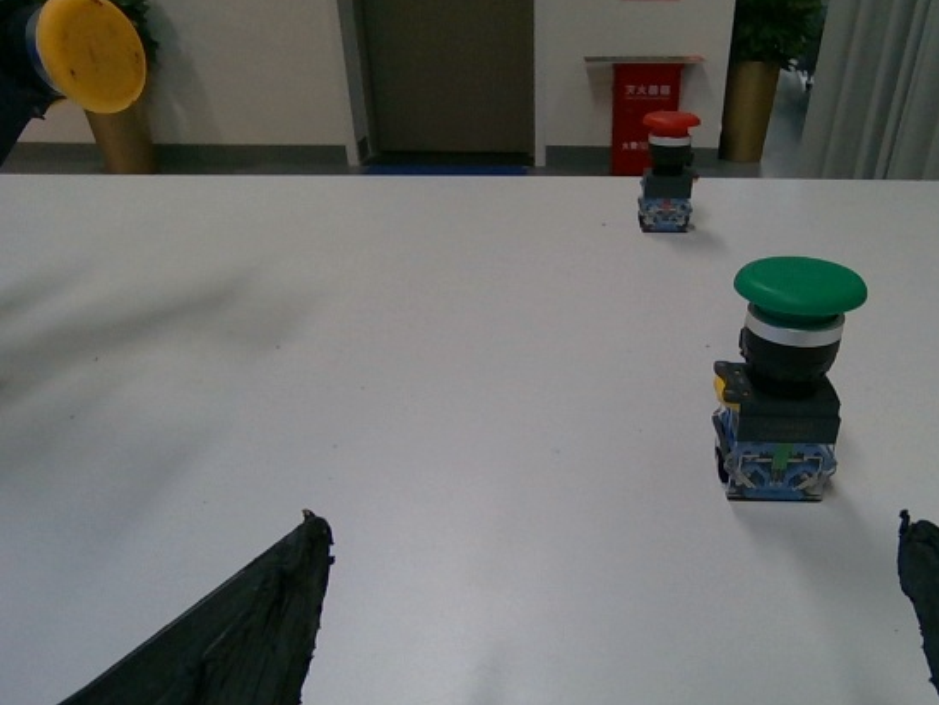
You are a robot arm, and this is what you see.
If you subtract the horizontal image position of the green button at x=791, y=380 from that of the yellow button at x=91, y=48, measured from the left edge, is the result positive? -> no
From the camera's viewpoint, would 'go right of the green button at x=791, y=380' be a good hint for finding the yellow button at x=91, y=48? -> no
